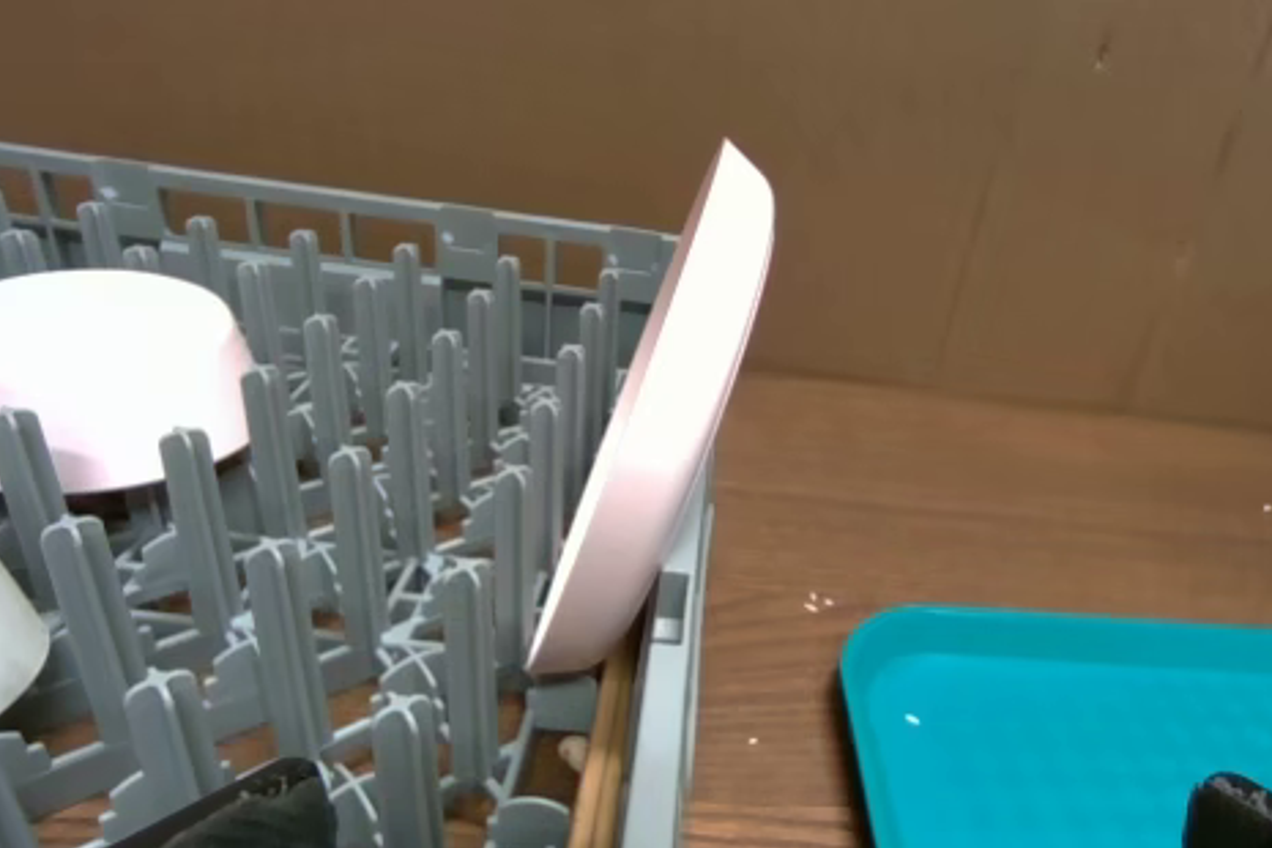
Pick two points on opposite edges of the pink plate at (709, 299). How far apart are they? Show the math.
Physical size ≈ 15.1 cm
Opposite edges: (569, 671), (759, 172)
Apparent size = √((759 - 569)² + (671 - 172)²) = 534 px
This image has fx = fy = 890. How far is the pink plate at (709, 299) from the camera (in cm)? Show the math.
Distance = focal length × physical size / apparent size = 890 × 15.1 / 534 = 25.2 cm
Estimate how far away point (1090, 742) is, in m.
0.35
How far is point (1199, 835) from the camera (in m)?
0.09
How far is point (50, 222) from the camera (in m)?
0.50
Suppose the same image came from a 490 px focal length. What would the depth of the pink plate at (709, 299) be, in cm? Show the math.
Distance = focal length × physical size / apparent size = 490 × 15.1 / 534 = 13.9 cm
